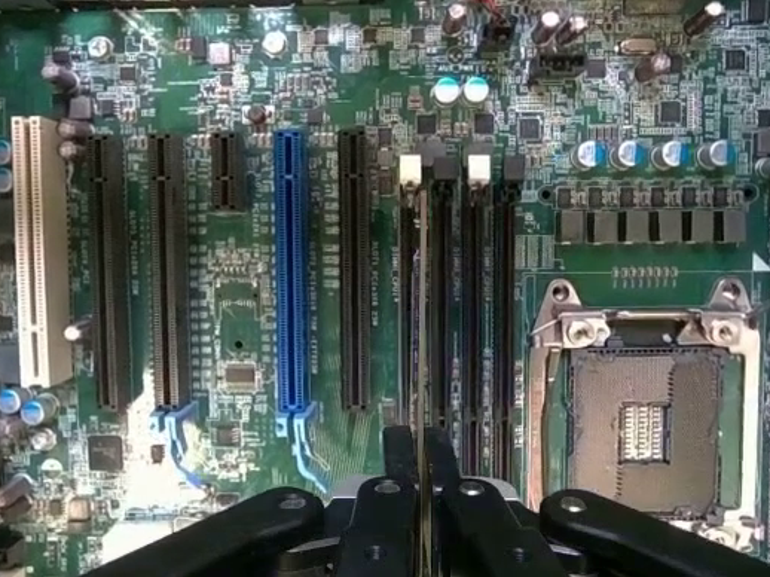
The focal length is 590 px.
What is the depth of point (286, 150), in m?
0.185
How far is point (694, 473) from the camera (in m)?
0.193
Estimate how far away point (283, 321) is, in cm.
18.7
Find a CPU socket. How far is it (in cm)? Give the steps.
Location: (641, 414)
Edges: (526, 414), (760, 414)
Size in the image = 760 - 526 = 234 px
Real size ~ 7.8 cm
Depth = focal length * real size / size in the image = 590 * 7.8 / 234 = 19.7 cm
